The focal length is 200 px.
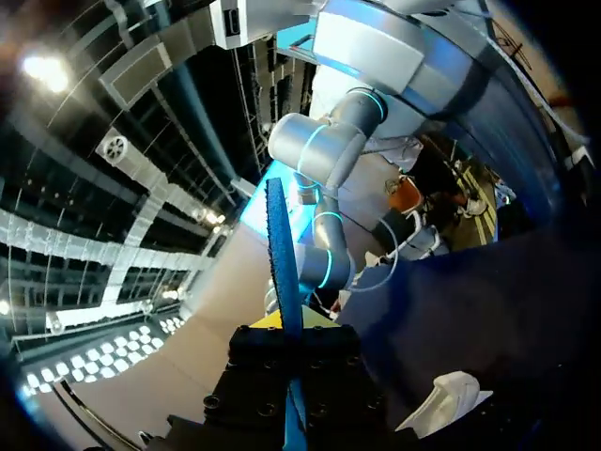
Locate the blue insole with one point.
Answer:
(279, 254)

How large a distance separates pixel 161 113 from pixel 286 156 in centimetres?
502.5

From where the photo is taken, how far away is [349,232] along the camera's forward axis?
7.044 ft

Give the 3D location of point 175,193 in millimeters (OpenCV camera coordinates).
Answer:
(-3428, -1027, 4687)

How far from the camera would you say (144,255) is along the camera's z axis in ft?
14.59

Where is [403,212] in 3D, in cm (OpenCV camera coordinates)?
(94.2, -15.6, 161.6)

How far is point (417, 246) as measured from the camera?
1.37 meters

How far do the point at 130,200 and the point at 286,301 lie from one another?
18.311ft

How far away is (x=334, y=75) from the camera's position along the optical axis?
412 millimetres

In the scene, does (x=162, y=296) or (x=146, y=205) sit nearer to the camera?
(x=146, y=205)

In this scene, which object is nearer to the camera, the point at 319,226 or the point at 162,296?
the point at 319,226

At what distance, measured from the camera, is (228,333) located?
2198mm

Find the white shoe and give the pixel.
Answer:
[452, 399]

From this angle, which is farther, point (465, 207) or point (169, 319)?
point (169, 319)

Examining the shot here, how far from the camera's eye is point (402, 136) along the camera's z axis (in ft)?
1.57

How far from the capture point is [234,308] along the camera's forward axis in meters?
2.23

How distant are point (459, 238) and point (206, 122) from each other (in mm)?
5821

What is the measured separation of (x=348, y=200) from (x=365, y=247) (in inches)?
21.68

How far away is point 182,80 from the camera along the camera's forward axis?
2.67 meters
